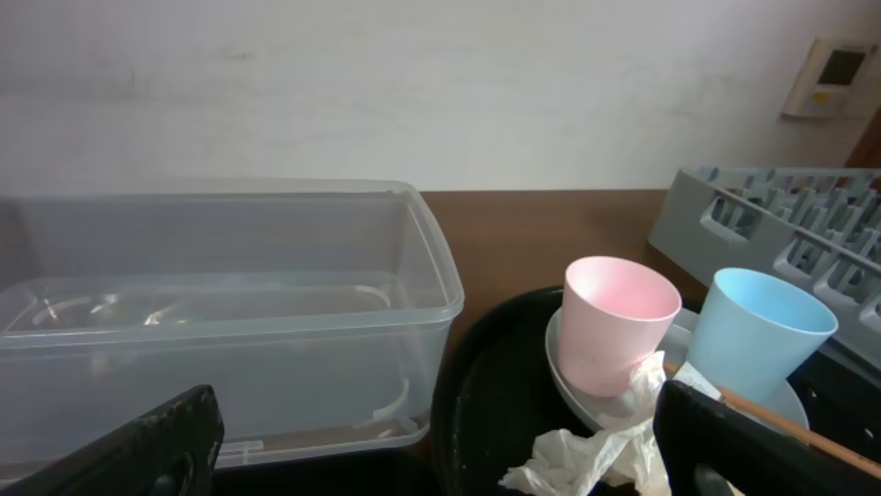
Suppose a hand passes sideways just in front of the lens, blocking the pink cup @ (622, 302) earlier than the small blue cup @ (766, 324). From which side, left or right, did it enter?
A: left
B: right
A
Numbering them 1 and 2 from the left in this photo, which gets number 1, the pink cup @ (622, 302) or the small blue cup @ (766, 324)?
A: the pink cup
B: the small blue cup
A
